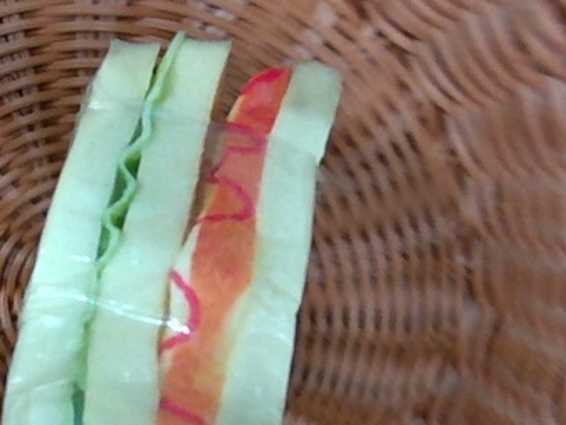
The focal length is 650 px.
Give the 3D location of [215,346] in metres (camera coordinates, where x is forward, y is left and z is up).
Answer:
(0.103, 0.011, -0.022)

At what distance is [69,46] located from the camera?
0.176 metres

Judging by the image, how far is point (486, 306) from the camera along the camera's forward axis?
201 millimetres

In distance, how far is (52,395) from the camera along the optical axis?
9.8 cm

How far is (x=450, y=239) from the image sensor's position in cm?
19.9

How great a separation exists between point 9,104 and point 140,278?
103mm

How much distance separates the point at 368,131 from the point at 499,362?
0.257 ft

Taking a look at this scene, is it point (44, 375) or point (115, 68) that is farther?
point (115, 68)

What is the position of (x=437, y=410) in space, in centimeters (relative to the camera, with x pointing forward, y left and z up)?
(21.4, -4.9, -6.4)

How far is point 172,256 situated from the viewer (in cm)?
10.6

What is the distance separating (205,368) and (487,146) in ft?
0.364

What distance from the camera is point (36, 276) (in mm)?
104

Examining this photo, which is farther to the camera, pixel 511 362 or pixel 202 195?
pixel 511 362

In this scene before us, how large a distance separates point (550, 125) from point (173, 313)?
106 mm

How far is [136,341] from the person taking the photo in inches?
3.96

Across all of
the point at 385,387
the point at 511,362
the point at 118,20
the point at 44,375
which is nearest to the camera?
the point at 44,375

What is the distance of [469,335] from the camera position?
8.15 inches

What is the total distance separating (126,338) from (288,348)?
0.027 meters

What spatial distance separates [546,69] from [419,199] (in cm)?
5.2

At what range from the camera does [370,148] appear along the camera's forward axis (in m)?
0.186

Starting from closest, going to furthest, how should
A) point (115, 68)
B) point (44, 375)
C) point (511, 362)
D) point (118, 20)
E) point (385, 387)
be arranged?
point (44, 375)
point (115, 68)
point (118, 20)
point (511, 362)
point (385, 387)

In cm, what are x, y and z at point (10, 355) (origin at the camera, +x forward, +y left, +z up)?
(20.3, 9.0, -4.7)
